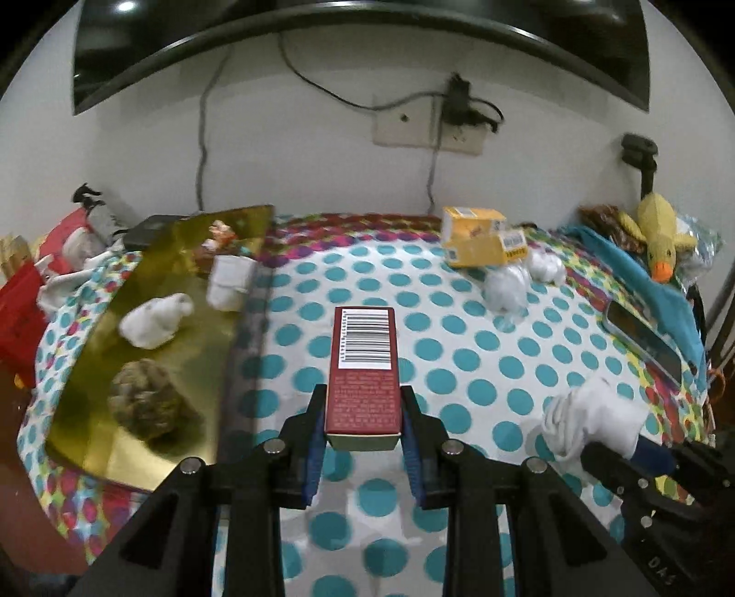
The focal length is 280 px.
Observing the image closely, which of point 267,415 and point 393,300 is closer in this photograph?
point 267,415

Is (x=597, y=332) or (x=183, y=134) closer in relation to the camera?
(x=597, y=332)

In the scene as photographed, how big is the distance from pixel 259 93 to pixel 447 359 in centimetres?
43.9

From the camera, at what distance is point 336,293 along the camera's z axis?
0.282m

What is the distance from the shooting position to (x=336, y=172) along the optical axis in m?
0.398

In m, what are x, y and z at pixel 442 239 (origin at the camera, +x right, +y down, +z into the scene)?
(0.107, -0.106, 0.361)

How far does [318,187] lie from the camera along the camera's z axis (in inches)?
16.34

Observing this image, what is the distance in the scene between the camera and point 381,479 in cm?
15.0

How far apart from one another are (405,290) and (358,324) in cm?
16.9

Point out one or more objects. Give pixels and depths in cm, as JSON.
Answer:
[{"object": "polka-dot cloth", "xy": [459, 349], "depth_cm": 22.9}, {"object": "gold tray", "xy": [151, 431], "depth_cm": 13.5}]

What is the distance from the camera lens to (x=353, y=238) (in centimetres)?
37.2

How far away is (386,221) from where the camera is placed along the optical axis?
413 mm

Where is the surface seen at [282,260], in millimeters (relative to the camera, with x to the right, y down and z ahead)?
(-98, -69, 331)

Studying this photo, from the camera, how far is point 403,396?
109 mm

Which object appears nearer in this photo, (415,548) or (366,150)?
(415,548)

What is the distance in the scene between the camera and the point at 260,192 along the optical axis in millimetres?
417

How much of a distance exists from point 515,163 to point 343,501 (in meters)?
0.504

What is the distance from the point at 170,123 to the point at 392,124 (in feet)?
1.235
